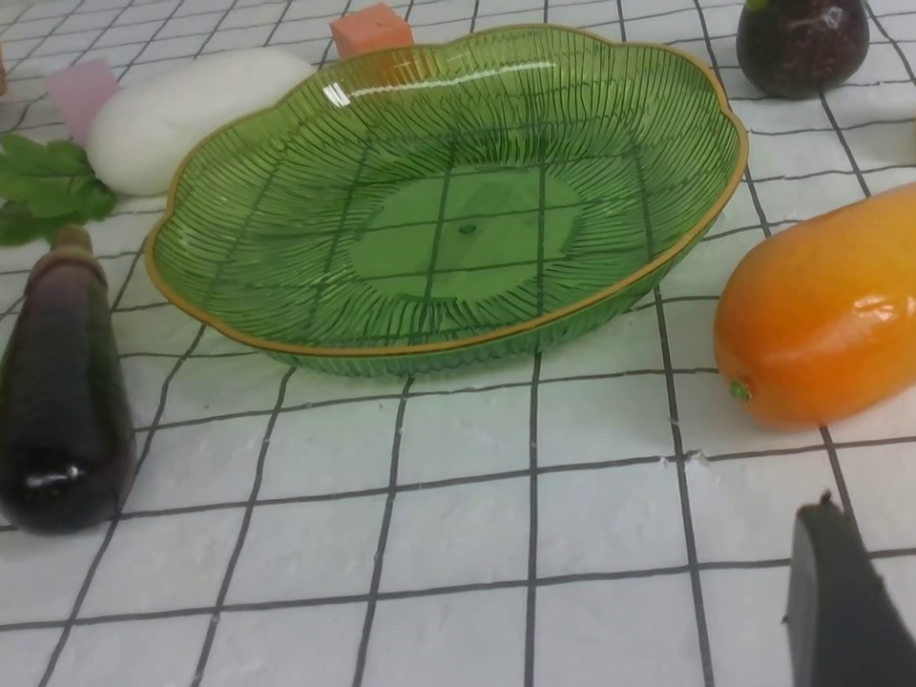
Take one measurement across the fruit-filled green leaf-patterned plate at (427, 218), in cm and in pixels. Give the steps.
True span ≈ 24.1 cm
Opposite edges: (146, 260), (746, 145)
Span in pixels = √((746 - 146)² + (260 - 145)²) = 611 px
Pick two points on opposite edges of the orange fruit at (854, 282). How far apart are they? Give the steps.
True span ≈ 5.9 cm
Opposite edges: (824, 215), (903, 390)
Span in pixels = √((903 - 824)² + (390 - 215)²) = 192 px
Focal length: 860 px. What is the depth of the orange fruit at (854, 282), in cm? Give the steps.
Depth = focal length · true span / span in pixels = 860 · 5.9 / 192 = 26.4 cm
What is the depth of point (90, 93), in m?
0.505
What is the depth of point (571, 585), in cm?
25.2
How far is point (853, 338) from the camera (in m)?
0.248
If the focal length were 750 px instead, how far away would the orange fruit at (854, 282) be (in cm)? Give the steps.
Depth = focal length · true span / span in pixels = 750 · 5.9 / 192 = 23.0 cm
